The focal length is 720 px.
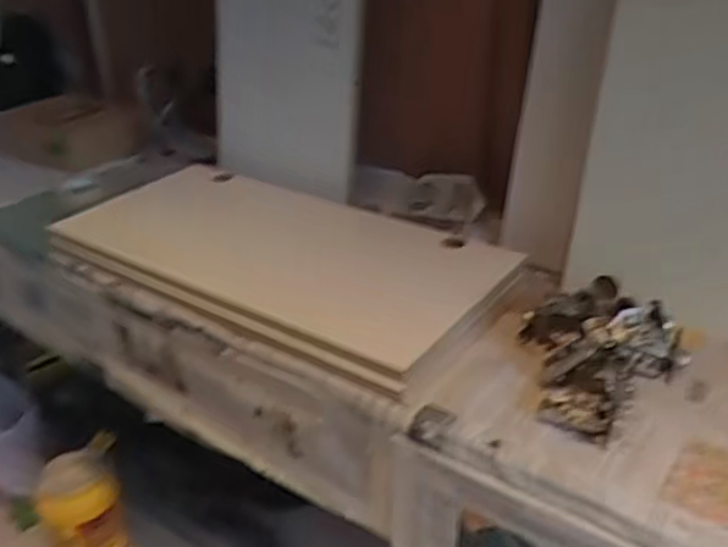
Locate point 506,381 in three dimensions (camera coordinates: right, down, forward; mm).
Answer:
(155, 118, 784)

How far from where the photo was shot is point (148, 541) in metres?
1.457

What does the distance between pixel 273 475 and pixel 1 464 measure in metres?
0.961

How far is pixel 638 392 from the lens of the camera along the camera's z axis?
0.742m

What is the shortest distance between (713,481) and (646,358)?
15.5 cm

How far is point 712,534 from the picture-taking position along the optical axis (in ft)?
1.955

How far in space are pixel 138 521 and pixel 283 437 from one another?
77.0 cm

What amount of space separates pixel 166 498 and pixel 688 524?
1.303 metres

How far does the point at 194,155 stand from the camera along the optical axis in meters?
1.431

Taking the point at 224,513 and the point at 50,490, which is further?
the point at 224,513

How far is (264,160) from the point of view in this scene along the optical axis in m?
1.349

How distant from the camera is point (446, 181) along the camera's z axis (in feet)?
3.633

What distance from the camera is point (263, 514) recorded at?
63.03 inches

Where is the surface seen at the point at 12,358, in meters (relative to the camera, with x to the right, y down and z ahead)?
(-0.976, 0.236, 2.000)

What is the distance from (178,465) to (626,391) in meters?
1.233

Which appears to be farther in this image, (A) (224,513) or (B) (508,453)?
(A) (224,513)

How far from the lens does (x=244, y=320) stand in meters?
0.861

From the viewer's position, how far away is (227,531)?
5.152 feet

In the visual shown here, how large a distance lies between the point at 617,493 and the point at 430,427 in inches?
7.24

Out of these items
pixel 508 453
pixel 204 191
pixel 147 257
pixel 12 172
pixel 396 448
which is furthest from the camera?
pixel 12 172

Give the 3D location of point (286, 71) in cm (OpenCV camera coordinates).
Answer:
(-12.9, -33.5, 119.2)

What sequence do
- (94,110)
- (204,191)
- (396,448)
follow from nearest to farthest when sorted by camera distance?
1. (396,448)
2. (204,191)
3. (94,110)

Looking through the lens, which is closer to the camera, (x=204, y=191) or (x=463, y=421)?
(x=463, y=421)
